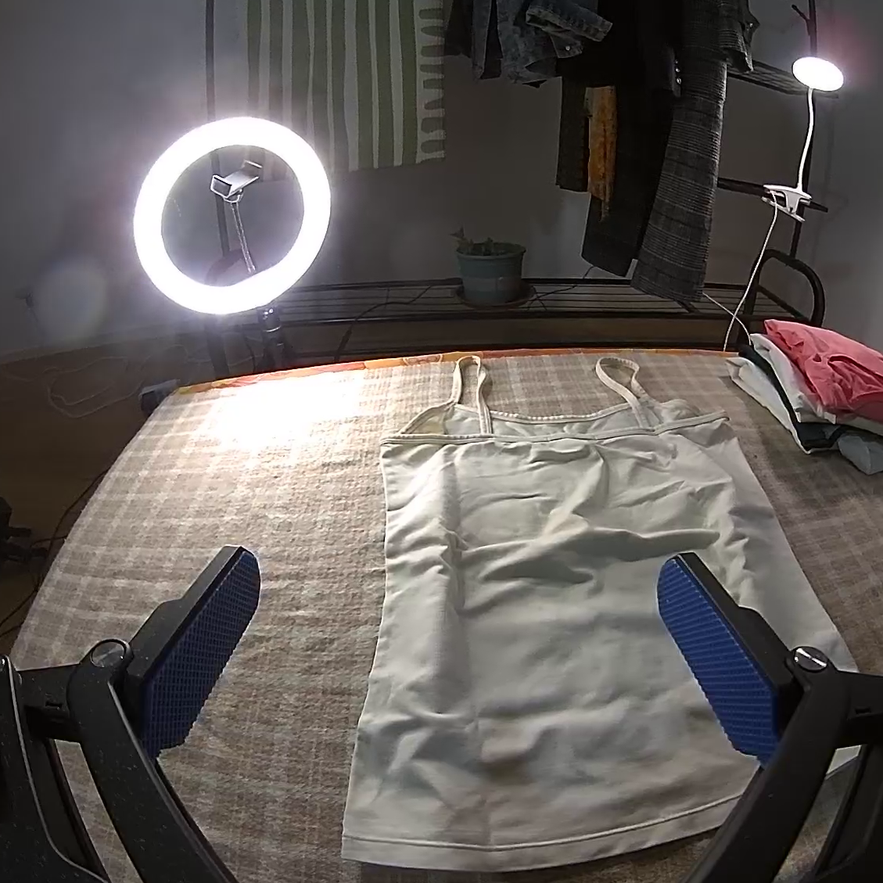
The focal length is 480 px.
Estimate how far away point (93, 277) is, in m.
1.28
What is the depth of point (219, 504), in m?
0.42
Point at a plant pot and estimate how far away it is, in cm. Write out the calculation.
Location: (489, 277)
Edge pixels: (462, 280), (521, 269)
Size in the image = sqrt((521 - 462)^2 + (280 - 269)^2) = 60 px
True size ≈ 13.1 cm
Distance = focal length * true size / size in the image = 480 * 13.1 / 60 = 104.8 cm
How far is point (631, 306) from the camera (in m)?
1.05
